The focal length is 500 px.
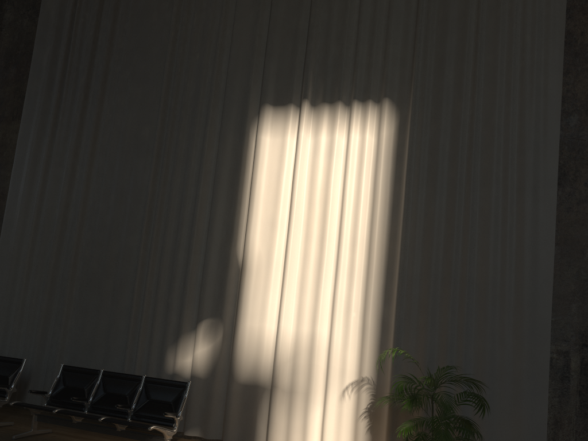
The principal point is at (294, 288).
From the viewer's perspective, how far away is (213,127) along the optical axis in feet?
22.6

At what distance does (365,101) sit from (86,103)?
4312 mm

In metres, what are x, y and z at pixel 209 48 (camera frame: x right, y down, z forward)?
(-1.18, -3.36, 7.06)

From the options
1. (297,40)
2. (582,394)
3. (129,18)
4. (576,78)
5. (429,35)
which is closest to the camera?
(582,394)

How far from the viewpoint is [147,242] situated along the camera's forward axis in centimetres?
697

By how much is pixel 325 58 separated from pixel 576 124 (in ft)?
10.1

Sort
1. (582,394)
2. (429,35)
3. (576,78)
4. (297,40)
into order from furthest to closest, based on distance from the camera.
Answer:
(297,40) → (429,35) → (576,78) → (582,394)

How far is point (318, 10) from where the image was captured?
656cm

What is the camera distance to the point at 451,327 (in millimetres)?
5560

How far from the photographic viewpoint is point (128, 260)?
7.02 metres

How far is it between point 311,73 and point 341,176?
1.43 meters

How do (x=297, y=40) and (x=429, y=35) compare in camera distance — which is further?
(x=297, y=40)

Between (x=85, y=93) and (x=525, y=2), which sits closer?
(x=525, y=2)

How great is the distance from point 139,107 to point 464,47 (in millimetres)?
4480

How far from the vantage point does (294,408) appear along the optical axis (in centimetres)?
601

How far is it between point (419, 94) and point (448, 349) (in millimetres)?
3063

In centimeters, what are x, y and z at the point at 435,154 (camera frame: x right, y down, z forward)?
(165, -156, 588)

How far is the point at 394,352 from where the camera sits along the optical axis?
16.5ft

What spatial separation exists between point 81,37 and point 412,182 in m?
5.71

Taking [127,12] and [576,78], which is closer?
[576,78]

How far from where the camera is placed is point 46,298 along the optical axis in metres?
7.33

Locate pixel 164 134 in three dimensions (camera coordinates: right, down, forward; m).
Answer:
(-1.84, -2.19, 7.16)

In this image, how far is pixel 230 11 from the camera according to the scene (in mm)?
7094
